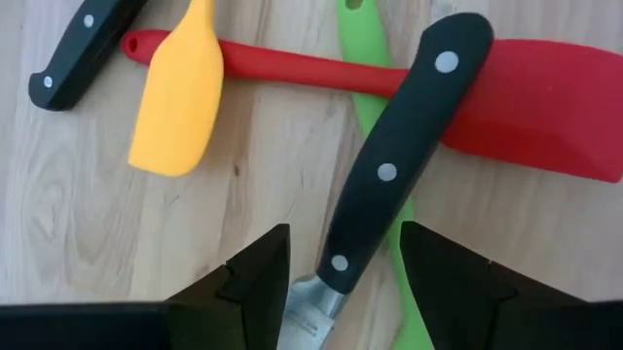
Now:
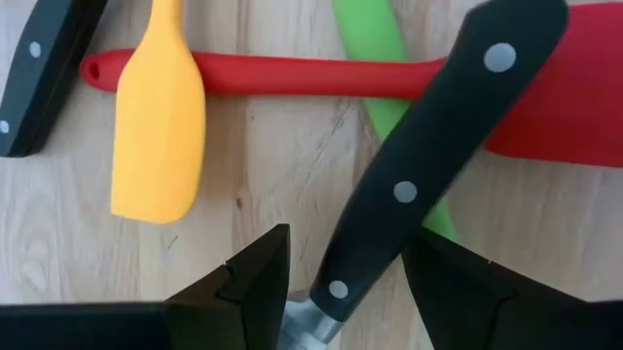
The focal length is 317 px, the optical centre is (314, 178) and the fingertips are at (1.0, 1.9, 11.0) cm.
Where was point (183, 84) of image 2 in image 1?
[207, 64]
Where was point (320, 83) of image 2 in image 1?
[319, 75]
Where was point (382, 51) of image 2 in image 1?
[371, 56]
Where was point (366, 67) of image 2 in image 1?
[357, 68]
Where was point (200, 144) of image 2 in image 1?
[213, 113]
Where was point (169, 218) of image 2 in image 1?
[177, 172]
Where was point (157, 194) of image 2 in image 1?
[170, 150]
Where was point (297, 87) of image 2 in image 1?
[300, 77]
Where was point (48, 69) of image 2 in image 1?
[96, 38]
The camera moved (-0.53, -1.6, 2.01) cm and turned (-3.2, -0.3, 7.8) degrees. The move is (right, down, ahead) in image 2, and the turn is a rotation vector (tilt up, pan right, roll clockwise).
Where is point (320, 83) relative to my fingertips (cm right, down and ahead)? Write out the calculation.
In image 1: (319, 75)
Lens distortion: small
With the camera's turn undone = (319, 75) rotated by (3.2, 0.3, -7.8) degrees = (305, 55)
Disparity in y = 55 − 83 = -28 px
Pixels from centre = 55 − 178 = -123 px
Depth = (focal length × move down − pixels from centre × move ahead) ÷ disparity = (317 × (-1.6) − (-123) × 2.01) ÷ (-28) = (-507.2 − (-247.23)) ÷ (-28) = -259.97 ÷ (-28) = 9.3 cm
Right of the camera = (x − centre x) × depth ÷ focal length = (320 − 314) × 9.3 ÷ 317 = 0.2 cm
Down from the camera = (y − centre y) × depth ÷ focal length = (83 − 178) × 9.3 ÷ 317 = -2.8 cm
From the fingertips = (right, down, depth) − fingertips = (0.2, -2.8, 9.3) − (1.0, 1.9, 11.0) = (-0.8, -4.7, -1.7) cm
Between the fingers? no
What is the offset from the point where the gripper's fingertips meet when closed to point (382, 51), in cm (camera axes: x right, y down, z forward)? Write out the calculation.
In image 1: (371, 56)
Lens distortion: small
With the camera's turn undone = (371, 56) rotated by (3.2, 0.3, -7.8) degrees = (355, 28)
Disparity in x = 355 − 382 = -27 px
Pixels from centre = 355 − 314 = 41 px
Depth = (focal length × move right − pixels from centre × move ahead) ÷ disparity = (317 × (-0.53) − 41 × 2.01) ÷ (-27) = (-168.01 − 82.41) ÷ (-27) = -250.42 ÷ (-27) = 9.3 cm
Right of the camera = (x − centre x) × depth ÷ focal length = (382 − 314) × 9.3 ÷ 317 = 2.0 cm
Down from the camera = (y − centre y) × depth ÷ focal length = (51 − 178) × 9.3 ÷ 317 = -3.7 cm
From the fingertips = (right, down, depth) − fingertips = (2.0, -3.7, 9.3) − (1.0, 1.9, 11.0) = (1.0, -5.6, -1.7) cm
Between the fingers? no
